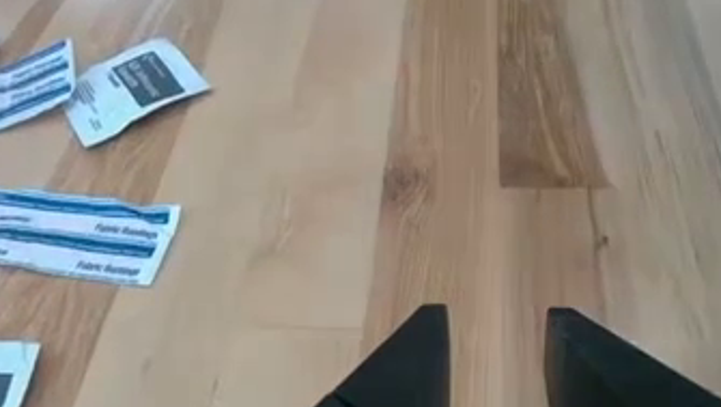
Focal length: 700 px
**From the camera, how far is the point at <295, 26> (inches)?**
Depth: 13.2 in.

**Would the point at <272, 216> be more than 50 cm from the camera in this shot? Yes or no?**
no

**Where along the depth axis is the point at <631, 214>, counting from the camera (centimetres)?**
About 23.8 cm.

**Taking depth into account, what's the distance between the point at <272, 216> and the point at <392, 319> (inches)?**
The distance is about 2.5 in.

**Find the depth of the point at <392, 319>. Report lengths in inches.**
Approximately 8.9 in.

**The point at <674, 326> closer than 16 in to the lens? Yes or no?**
yes

